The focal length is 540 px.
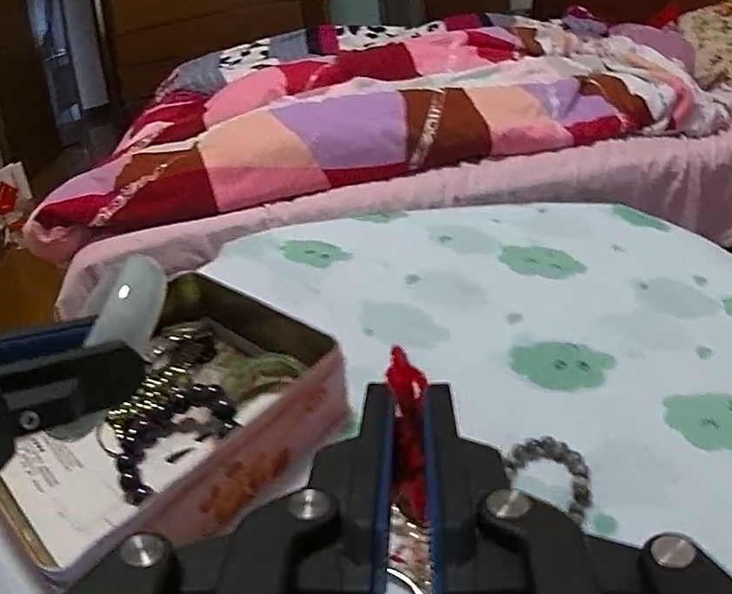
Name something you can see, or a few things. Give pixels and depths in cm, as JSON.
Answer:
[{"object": "tin", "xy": [279, 438], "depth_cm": 26.8}, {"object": "bed", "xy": [419, 123], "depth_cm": 103.0}]

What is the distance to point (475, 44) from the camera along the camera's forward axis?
1.365 metres

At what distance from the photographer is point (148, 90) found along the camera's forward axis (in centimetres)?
307.8

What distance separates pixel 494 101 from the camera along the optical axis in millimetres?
1107

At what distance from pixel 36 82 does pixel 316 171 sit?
3590 mm

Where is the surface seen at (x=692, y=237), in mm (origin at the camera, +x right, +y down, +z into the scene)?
(293, -50, 418)

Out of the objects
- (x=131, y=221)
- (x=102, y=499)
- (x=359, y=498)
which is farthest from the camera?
(x=131, y=221)

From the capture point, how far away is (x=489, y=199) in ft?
3.335

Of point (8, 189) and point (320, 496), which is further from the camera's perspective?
point (8, 189)

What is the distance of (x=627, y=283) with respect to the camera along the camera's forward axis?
37.6cm

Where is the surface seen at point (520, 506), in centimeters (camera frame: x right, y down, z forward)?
(2.4, 3.4, 7.9)

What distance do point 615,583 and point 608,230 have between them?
1.400ft

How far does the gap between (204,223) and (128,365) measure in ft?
2.742

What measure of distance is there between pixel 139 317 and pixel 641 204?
46.30 inches

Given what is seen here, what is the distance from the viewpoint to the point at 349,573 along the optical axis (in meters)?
0.073

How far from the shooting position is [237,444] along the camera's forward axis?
243 mm

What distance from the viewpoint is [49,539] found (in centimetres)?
22.7

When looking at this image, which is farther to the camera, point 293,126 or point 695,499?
point 293,126
